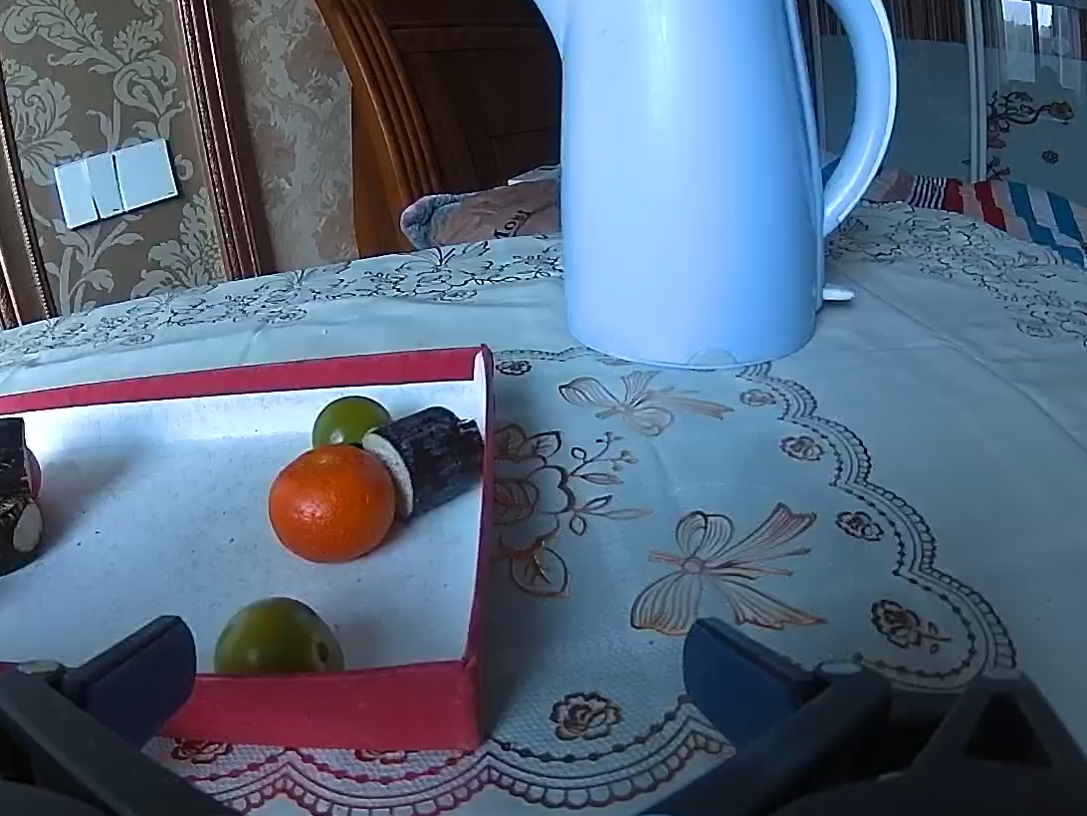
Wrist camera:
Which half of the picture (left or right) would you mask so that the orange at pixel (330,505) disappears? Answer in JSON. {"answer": "left"}
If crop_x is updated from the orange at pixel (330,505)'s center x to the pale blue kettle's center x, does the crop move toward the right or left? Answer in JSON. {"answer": "right"}
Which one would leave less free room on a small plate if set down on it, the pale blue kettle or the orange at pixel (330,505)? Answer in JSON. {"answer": "the pale blue kettle"}
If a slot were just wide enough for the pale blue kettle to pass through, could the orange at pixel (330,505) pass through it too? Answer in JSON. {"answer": "yes"}
